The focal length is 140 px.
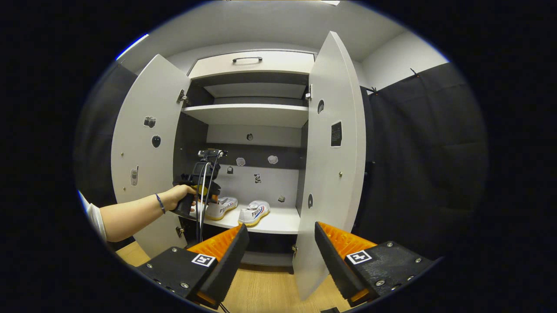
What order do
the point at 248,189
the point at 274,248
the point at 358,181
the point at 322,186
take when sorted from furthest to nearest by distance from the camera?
1. the point at 248,189
2. the point at 274,248
3. the point at 322,186
4. the point at 358,181

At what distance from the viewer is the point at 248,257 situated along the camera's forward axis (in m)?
0.45

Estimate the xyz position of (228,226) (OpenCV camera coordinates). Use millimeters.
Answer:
(-181, 282, 420)

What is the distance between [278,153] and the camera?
2.260ft

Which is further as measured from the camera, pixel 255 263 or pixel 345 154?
pixel 255 263

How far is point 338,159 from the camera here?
195 millimetres

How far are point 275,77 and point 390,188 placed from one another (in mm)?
1157

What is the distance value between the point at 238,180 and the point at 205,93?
55.2 cm

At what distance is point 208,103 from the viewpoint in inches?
25.72

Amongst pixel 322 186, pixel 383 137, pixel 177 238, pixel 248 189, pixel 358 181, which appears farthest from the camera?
pixel 383 137

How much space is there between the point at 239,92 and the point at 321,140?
1.897 feet

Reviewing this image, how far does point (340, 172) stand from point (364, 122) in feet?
0.28

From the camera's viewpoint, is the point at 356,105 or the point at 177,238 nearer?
the point at 356,105

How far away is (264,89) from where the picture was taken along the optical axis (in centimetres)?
60.8

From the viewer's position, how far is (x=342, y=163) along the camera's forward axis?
0.18m

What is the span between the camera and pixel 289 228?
1.430 feet

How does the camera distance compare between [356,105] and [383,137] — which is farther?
[383,137]

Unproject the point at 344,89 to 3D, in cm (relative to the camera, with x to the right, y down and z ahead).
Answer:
(10.0, -11.7, 17.2)

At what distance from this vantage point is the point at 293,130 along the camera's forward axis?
691 millimetres

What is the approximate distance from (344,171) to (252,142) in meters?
0.57

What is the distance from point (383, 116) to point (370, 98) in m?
0.30

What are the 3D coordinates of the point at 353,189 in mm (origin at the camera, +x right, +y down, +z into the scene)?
(89, 44, 143)

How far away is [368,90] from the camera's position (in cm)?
109.6
